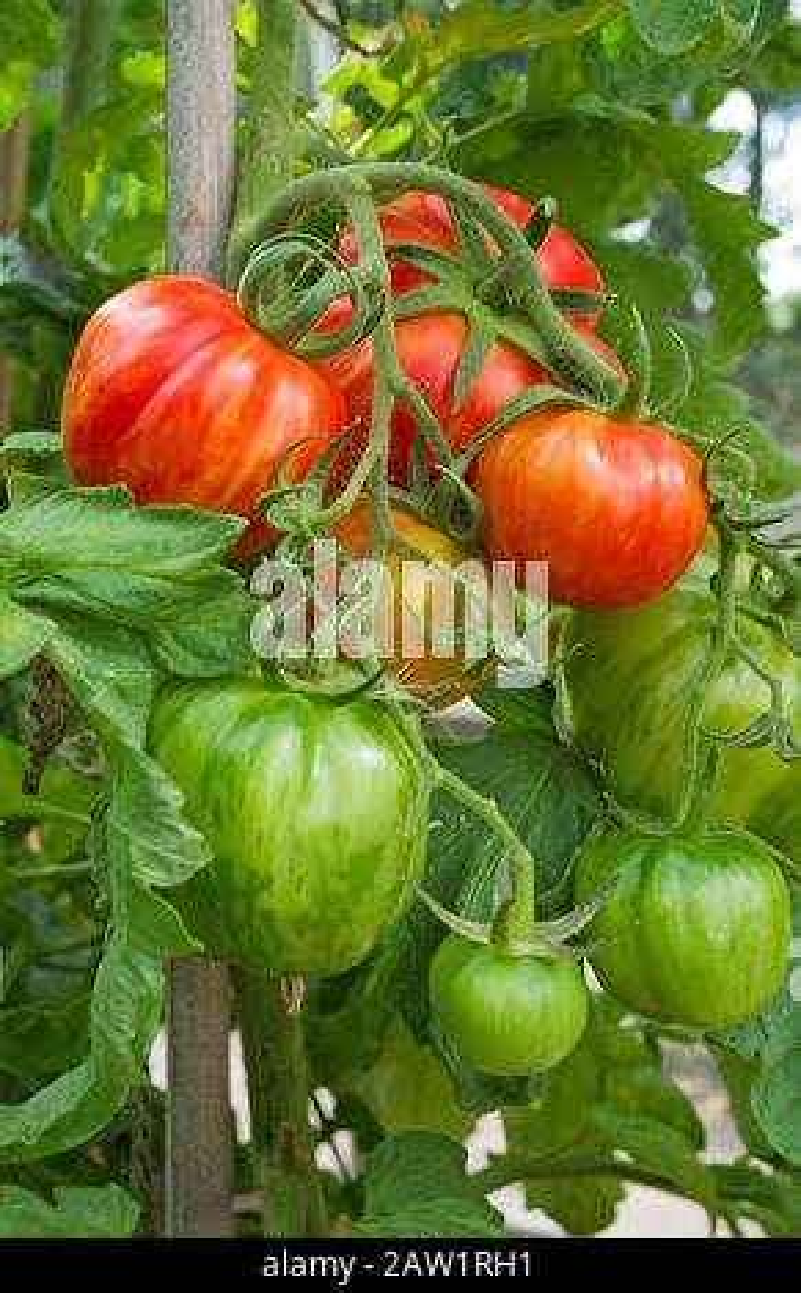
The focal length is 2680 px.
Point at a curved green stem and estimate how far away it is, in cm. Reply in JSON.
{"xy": [499, 232], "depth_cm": 57.6}
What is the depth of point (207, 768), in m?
0.530
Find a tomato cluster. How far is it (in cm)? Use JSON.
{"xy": [353, 757], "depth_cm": 52.3}
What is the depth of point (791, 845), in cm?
63.4
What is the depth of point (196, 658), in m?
0.546
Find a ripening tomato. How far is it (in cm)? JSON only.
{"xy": [450, 331], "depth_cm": 59.4}
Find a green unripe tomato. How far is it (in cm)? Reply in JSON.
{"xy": [293, 821], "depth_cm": 52.1}
